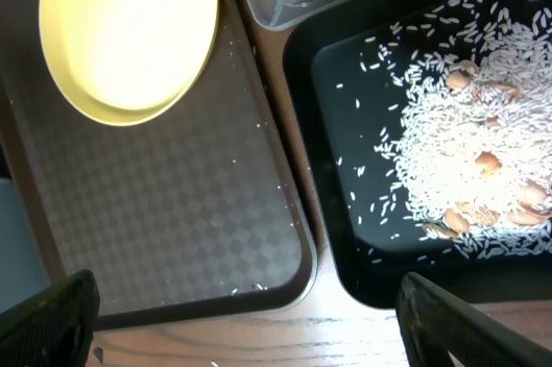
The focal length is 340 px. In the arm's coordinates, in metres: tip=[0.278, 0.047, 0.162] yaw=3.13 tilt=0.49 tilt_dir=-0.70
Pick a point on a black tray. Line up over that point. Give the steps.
Black tray: pixel (340, 127)
Spot straight below the gripper: (327, 203)
Offset right in the image ≈ 0.004 m
Offset up in the image ≈ 0.052 m
Image right, in the arm's axes = (cos(yaw), sin(yaw)) = (cos(3.13), sin(3.13)) = (-1.000, 0.012)
Image up, in the arm's axes = (-sin(yaw), cos(yaw)) = (-0.012, -1.000)
Move = offset right × image right + offset up × image up = 0.004 × (-1.000, 0.012) + 0.052 × (-0.012, -1.000) = (-0.005, -0.052) m
New position = tip + move = (0.278, 0.047) + (-0.005, -0.052) = (0.273, -0.005) m
Distance to move = √((-0.005)² + (-0.052)²) = 0.052 m
Lined up before moving (within 0.02 m)? 0.052 ≥ 0.02, so no
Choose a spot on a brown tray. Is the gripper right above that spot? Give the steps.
Brown tray: pixel (161, 199)
Spot straight below the gripper: (327, 203)
Offset right in the image ≈ -0.152 m
Offset up in the image ≈ -0.013 m
Image right, in the arm's axes = (cos(yaw), sin(yaw)) = (cos(3.13), sin(3.13)) = (-1.000, 0.012)
Image up, in the arm's axes = (-sin(yaw), cos(yaw)) = (-0.012, -1.000)
Move = offset right × image right + offset up × image up = -0.152 × (-1.000, 0.012) + (-0.013) × (-0.012, -1.000) = (0.152, 0.011) m
New position = tip + move = (0.278, 0.047) + (0.152, 0.011) = (0.430, 0.058) m
Distance to move = √(0.152² + 0.011²) = 0.152 m
Lined up (within 0.02 m)? 0.152 ≥ 0.02, so no
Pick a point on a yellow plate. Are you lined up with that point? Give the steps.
Yellow plate: pixel (128, 39)
Spot straight below the gripper: (327, 203)
Offset right in the image ≈ -0.179 m
Offset up in the image ≈ 0.131 m
Image right, in the arm's axes = (cos(yaw), sin(yaw)) = (cos(3.13), sin(3.13)) = (-1.000, 0.012)
Image up, in the arm's axes = (-sin(yaw), cos(yaw)) = (-0.012, -1.000)
Move = offset right × image right + offset up × image up = -0.179 × (-1.000, 0.012) + 0.131 × (-0.012, -1.000) = (0.177, -0.133) m
New position = tip + move = (0.278, 0.047) + (0.177, -0.133) = (0.455, -0.086) m
Distance to move = √(0.177² + (-0.133)²) = 0.221 m
Lined up (within 0.02 m)? 0.221 ≥ 0.02, so no
